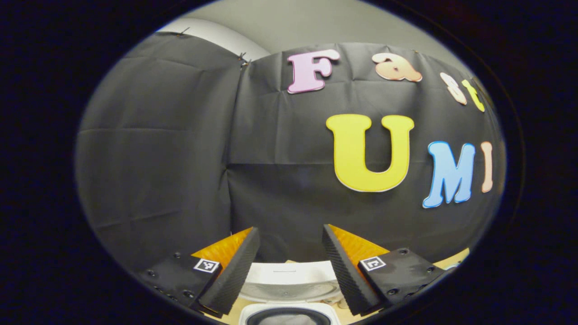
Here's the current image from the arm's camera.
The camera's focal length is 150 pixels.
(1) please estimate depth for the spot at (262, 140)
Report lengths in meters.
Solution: 0.670 metres
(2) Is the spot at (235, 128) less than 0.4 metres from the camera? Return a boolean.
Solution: false
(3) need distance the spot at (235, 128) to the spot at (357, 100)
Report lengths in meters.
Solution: 0.628 metres
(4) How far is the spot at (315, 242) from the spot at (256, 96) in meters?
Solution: 0.889 metres
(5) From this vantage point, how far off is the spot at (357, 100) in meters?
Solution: 0.501 metres
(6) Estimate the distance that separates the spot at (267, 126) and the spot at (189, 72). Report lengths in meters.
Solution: 0.571 metres
